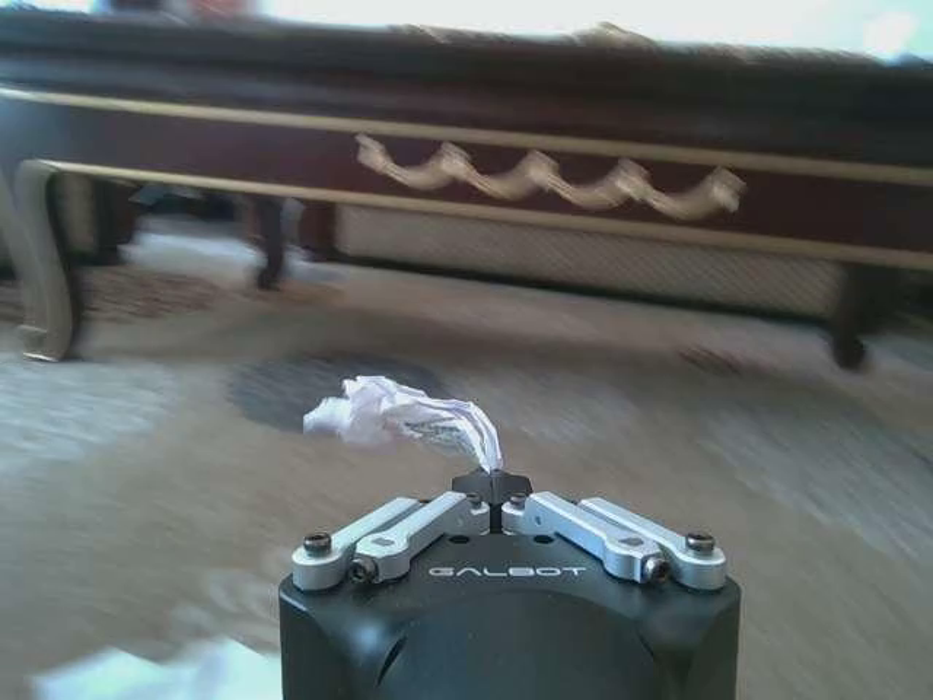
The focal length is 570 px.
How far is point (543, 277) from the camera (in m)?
1.943
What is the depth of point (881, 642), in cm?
50.5
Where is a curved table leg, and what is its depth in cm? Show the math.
Location: (34, 234)
Endpoints: (22, 164), (58, 359)
Span in pixels = √((58 − 22)² + (359 − 164)²) = 198 px
Real span ≈ 30.9 cm
Depth = focal length × real span ÷ span in pixels = 570 × 30.9 ÷ 198 = 89.0 cm
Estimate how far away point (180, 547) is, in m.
0.540
